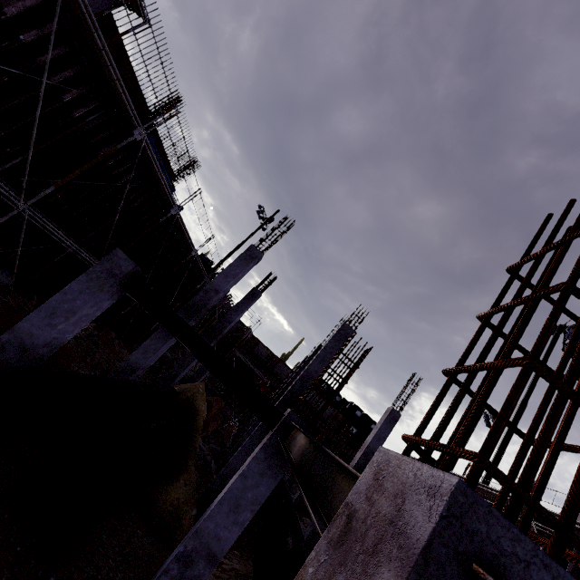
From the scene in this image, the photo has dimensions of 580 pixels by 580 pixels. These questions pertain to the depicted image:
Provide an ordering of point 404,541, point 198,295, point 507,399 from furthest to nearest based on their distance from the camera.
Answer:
point 198,295 > point 507,399 > point 404,541

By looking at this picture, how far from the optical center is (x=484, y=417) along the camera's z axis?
30.2m

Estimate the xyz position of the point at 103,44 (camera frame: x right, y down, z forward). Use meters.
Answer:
(-4.50, -5.92, 7.01)

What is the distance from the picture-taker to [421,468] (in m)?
1.02

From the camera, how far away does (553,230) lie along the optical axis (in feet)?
5.49

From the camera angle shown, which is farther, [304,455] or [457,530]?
[304,455]

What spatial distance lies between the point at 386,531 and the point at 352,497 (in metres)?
0.36

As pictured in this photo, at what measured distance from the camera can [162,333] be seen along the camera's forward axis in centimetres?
1064

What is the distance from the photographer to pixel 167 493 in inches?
335

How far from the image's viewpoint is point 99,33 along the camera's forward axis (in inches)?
261

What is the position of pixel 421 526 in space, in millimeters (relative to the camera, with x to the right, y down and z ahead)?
(380, 681, 836)

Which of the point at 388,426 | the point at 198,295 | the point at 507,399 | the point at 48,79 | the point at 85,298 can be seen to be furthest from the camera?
the point at 388,426

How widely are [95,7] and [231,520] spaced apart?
58.0 ft

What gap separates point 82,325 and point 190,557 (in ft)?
15.6

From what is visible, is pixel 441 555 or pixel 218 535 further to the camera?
pixel 218 535

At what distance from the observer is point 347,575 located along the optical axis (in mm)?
951

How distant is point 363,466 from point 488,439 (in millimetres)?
15863

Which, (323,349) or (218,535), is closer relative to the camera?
(218,535)

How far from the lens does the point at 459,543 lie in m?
0.79

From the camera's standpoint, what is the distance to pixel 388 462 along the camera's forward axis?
123 cm

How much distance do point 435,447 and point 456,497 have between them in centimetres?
30

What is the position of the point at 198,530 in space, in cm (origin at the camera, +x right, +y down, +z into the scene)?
(-149, 393, 474)

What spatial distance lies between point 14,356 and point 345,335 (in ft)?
30.7
